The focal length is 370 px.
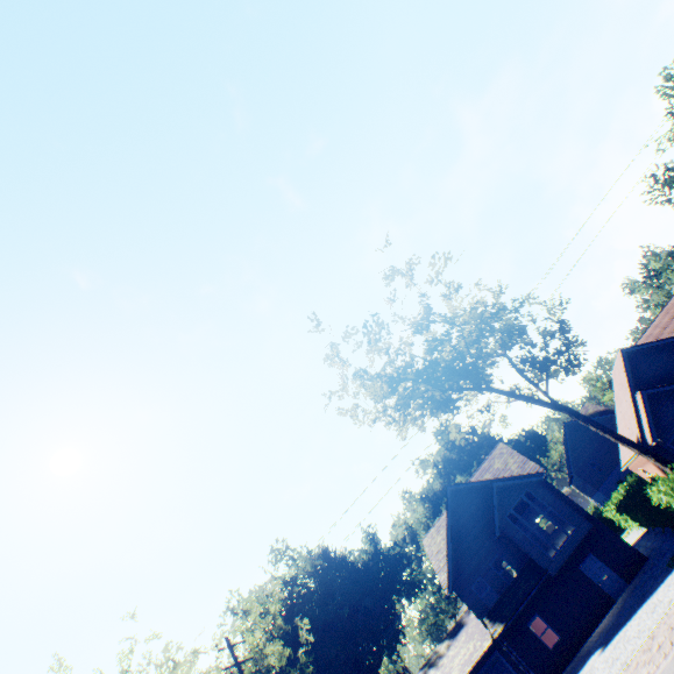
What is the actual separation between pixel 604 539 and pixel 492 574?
7496mm

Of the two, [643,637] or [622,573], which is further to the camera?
[622,573]

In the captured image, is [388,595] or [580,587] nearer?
[580,587]

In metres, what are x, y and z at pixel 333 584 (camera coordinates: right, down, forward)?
(-0.32, 34.19, 52.41)

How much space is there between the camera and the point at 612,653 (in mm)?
16906

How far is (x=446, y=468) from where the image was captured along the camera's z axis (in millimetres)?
68666

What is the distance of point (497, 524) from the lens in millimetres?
25404

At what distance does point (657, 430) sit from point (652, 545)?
735 centimetres

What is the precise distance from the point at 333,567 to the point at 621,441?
49042 mm

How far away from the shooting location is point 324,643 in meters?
49.5

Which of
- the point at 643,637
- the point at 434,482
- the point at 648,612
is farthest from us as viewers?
the point at 434,482

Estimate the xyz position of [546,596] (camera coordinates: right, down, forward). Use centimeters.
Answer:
(1350, 1662, 2403)

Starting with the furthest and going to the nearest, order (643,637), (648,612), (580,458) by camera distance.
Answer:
1. (580,458)
2. (648,612)
3. (643,637)

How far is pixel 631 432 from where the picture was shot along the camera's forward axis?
2663 cm

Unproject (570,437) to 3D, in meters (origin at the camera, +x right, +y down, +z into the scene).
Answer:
(33.47, 14.22, 52.67)

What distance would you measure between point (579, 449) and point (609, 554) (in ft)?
108

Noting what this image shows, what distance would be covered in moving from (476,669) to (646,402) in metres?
20.5

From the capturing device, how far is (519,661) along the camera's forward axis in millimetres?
23471

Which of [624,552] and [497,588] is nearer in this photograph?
[624,552]

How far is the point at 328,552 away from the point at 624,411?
4318 centimetres

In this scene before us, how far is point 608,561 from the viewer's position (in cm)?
2325

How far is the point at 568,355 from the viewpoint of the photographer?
21.2m

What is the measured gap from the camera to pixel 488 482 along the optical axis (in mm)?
27767
